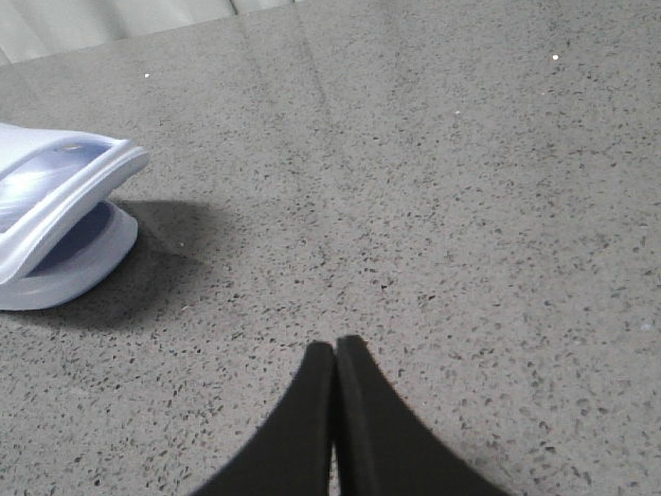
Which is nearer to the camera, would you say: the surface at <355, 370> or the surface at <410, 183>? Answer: The surface at <355, 370>.
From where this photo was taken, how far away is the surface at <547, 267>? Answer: 21.6 cm.
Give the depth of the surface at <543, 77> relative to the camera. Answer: 31.7 cm.
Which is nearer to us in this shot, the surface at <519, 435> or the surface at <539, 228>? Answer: The surface at <519, 435>.
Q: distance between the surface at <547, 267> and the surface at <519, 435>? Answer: 7.4 cm.
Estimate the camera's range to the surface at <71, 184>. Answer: 22.9 cm.
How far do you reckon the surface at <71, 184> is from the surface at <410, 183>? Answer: 16.5 cm.
